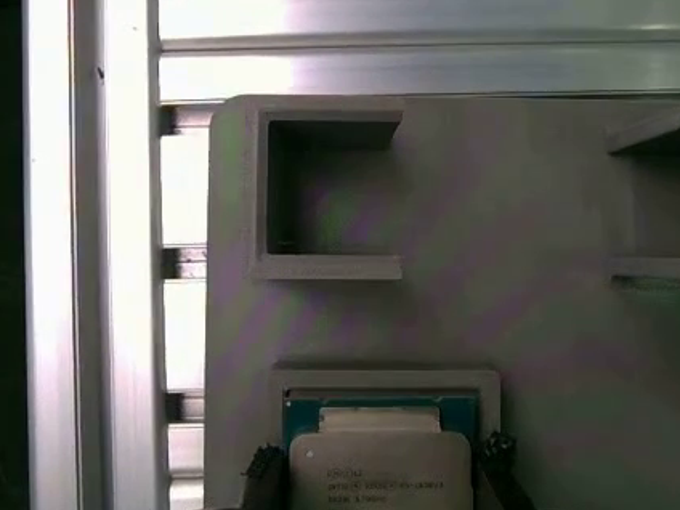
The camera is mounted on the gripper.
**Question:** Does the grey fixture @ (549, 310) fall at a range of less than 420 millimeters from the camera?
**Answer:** Yes

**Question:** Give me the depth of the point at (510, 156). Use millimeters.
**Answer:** The point at (510, 156) sits about 172 millimeters away.

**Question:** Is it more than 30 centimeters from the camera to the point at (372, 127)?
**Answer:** No

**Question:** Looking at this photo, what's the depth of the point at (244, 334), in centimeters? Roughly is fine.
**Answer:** Somewhere near 17 centimeters.

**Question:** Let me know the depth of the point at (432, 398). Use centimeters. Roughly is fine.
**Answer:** Close to 16 centimeters.

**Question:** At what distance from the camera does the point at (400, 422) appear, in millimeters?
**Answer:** Looks like 152 millimeters.

